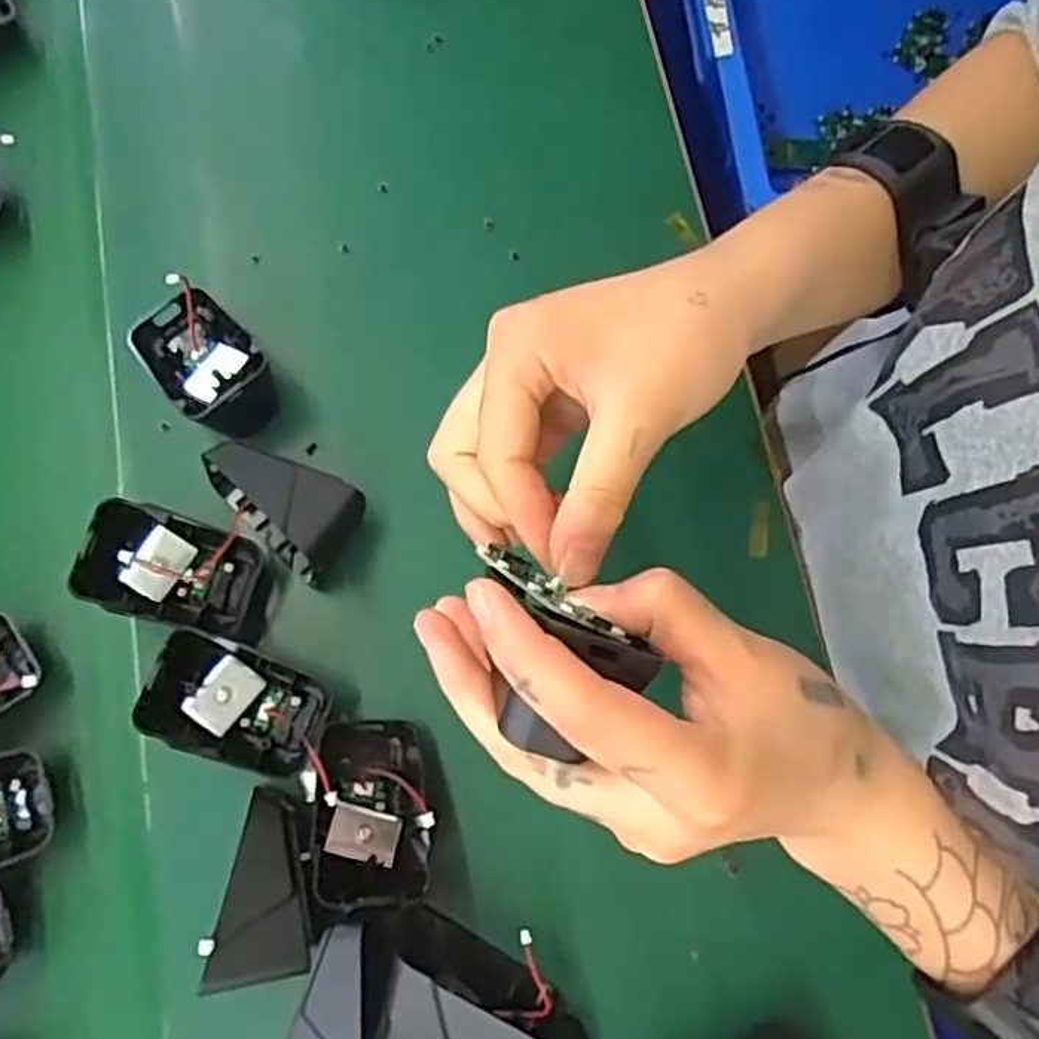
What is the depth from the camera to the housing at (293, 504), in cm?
36.9
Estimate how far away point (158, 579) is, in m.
0.344
